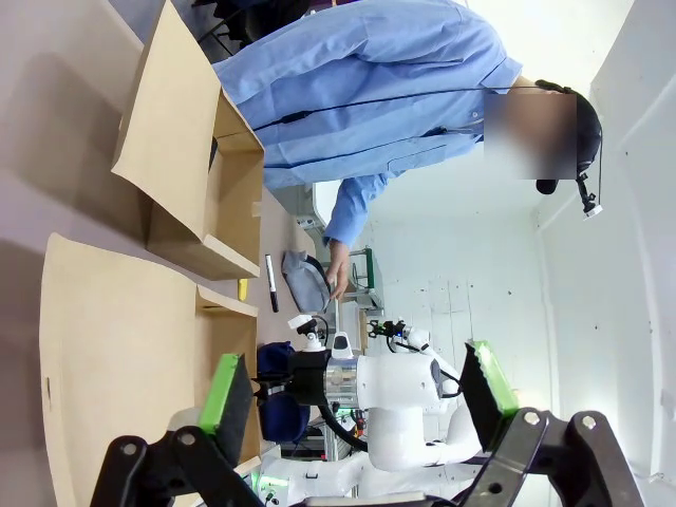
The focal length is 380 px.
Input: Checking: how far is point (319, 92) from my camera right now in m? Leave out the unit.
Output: 0.721
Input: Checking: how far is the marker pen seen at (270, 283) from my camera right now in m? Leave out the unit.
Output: 0.875
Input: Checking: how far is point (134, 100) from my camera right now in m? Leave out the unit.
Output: 0.269
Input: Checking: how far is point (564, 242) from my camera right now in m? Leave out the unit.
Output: 3.155
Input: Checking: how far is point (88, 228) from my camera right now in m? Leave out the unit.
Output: 0.345
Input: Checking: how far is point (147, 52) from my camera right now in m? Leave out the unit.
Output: 0.282
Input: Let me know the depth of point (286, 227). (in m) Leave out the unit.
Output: 1.036
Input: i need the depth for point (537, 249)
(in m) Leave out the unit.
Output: 3.672
